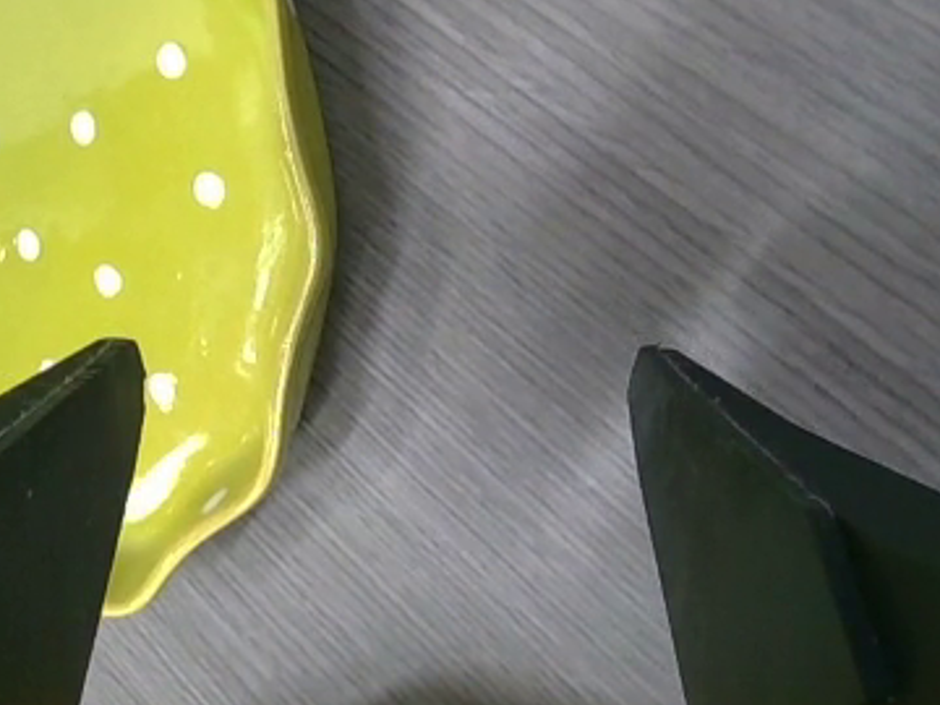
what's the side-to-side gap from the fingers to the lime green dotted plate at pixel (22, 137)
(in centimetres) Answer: 8.8 cm left
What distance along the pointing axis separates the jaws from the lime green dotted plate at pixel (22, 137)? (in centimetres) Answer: 9.3 cm
